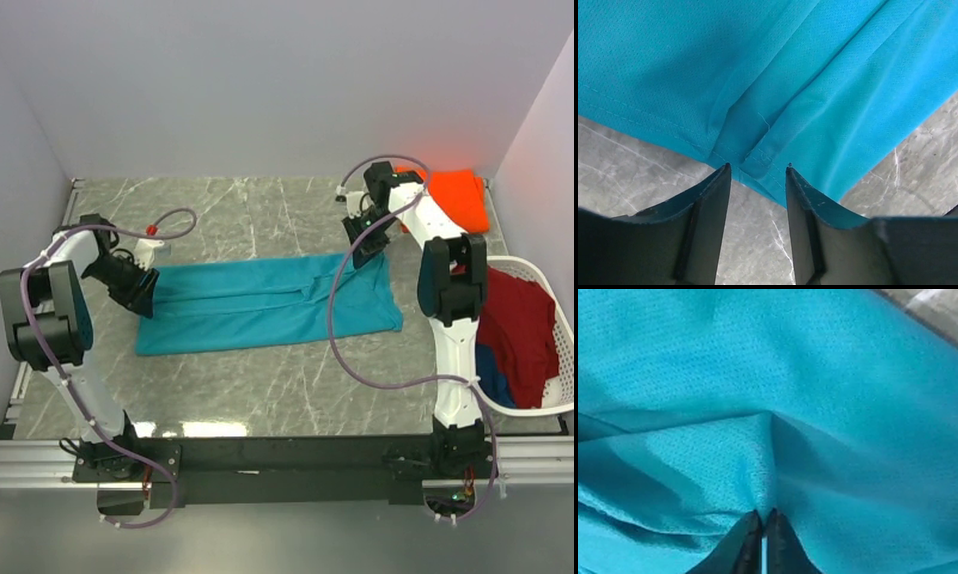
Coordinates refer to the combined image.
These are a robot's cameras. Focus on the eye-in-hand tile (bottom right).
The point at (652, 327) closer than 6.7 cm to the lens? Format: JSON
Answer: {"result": false}
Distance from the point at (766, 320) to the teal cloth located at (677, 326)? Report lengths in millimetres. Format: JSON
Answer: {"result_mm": 27}
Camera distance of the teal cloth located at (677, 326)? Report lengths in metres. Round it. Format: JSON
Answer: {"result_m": 0.15}
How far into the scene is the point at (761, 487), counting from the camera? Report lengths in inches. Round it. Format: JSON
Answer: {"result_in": 6}
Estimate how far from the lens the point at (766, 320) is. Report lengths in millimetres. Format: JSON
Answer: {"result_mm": 144}
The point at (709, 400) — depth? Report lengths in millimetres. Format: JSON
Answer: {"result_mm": 165}
